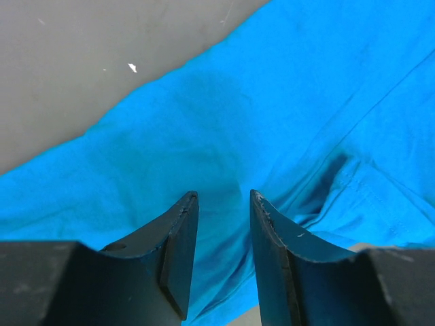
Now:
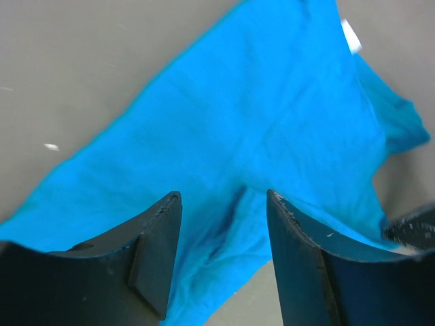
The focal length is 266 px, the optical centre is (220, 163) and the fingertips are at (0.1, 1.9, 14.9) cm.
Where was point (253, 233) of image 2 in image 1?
[352, 209]
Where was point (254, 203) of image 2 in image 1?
[358, 175]
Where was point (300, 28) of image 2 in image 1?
out of view
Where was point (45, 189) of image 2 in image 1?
[122, 109]
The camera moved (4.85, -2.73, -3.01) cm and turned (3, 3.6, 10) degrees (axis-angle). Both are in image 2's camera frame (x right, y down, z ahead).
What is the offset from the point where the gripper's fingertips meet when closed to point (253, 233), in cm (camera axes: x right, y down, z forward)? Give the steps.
Match in image 1: (352, 209)
Lens distortion: small
With the camera's turn undone = (352, 209) rotated by (-3, -3.6, -10) degrees = (340, 200)
Parallax in x = 340 - 253 = 87 px
Pixels from centre = 340 - 220 = 120 px
Depth = (focal length · move right - pixels from centre · move ahead) / parallax = (266 · 4.85 - 120 · (-3.01)) / 87 = (1290.1 - (-361.2)) / 87 = 1651.3 / 87 = 19.0 cm
Right of the camera = (x - centre x) · depth / focal length = (253 - 220) · 19.0 / 266 = 2.4 cm
Down from the camera = (y - centre y) · depth / focal length = (233 - 163) · 19.0 / 266 = 5.0 cm
From the fingertips = (right, down, depth) - fingertips = (2.4, 5.0, 19.0) - (0.1, 1.9, 14.9) = (2.3, 3.1, 4.1) cm
Between the fingers? no
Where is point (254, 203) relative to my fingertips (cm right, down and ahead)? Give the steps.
Match in image 1: (358, 175)
Lens distortion: small
With the camera's turn undone = (358, 175) rotated by (-3, -3.6, -10) degrees = (339, 166)
Parallax in x = 339 - 254 = 85 px
Pixels from centre = 339 - 220 = 119 px
Depth = (focal length · move right - pixels from centre · move ahead) / parallax = (266 · 4.85 - 119 · (-3.01)) / 85 = (1290.1 - (-358.19)) / 85 = 1648.29 / 85 = 19.4 cm
Right of the camera = (x - centre x) · depth / focal length = (254 - 220) · 19.4 / 266 = 2.5 cm
Down from the camera = (y - centre y) · depth / focal length = (203 - 163) · 19.4 / 266 = 2.9 cm
From the fingertips = (right, down, depth) - fingertips = (2.5, 2.9, 19.4) - (0.1, 1.9, 14.9) = (2.4, 1.0, 4.5) cm
Between the fingers? no
